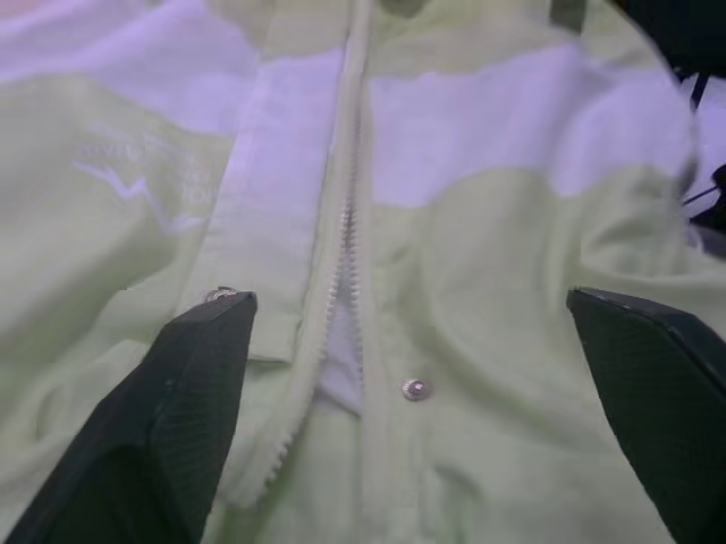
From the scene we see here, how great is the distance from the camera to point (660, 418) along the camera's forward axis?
0.072 meters

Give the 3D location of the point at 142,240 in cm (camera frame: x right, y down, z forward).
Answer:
(-7.4, -1.1, 14.9)

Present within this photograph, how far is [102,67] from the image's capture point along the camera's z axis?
0.193m

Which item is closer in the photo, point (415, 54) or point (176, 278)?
point (176, 278)

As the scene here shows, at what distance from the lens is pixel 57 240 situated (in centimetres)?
13.9

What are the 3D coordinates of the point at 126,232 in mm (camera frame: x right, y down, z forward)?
(-78, -13, 146)

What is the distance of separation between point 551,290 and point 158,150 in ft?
0.528

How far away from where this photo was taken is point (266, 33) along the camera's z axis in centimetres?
23.6

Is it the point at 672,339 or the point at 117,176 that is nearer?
the point at 672,339

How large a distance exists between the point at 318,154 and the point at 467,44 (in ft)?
0.402

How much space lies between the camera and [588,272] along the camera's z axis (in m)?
0.165

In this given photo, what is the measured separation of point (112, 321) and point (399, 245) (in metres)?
0.098

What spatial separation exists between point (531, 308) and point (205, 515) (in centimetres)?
12.4

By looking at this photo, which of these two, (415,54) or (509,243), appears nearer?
(509,243)

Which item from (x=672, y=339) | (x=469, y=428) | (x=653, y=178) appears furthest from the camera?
(x=653, y=178)

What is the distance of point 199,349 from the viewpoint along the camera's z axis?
0.072 m

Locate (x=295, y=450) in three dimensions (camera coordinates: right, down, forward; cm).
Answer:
(-1.9, 4.9, 12.3)

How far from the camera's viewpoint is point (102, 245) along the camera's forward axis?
0.139 meters

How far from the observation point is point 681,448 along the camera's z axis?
0.068m

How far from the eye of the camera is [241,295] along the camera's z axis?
10.0cm

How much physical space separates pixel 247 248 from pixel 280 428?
2.59 inches

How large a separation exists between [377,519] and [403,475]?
0.013m

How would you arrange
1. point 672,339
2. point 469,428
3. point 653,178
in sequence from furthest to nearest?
point 653,178
point 469,428
point 672,339
